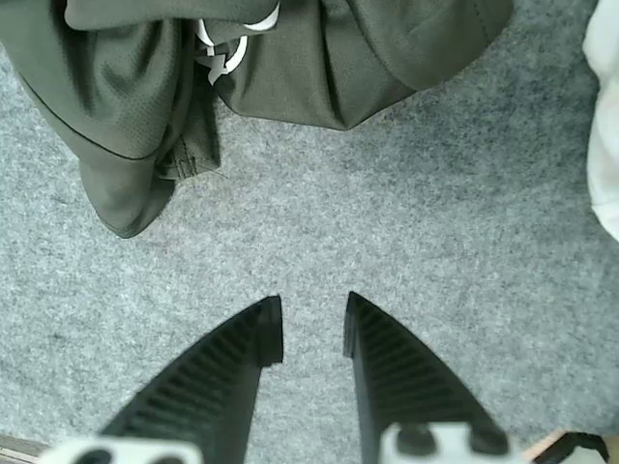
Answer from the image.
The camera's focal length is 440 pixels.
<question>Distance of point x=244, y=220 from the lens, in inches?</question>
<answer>8.9 inches</answer>
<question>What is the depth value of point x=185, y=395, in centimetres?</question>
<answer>9.3 centimetres</answer>
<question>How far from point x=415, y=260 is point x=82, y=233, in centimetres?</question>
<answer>17.5 centimetres</answer>
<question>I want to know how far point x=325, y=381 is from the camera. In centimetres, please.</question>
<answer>25.9 centimetres</answer>
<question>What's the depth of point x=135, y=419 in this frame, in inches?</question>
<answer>3.4 inches</answer>
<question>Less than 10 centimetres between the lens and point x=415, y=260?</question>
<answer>no</answer>
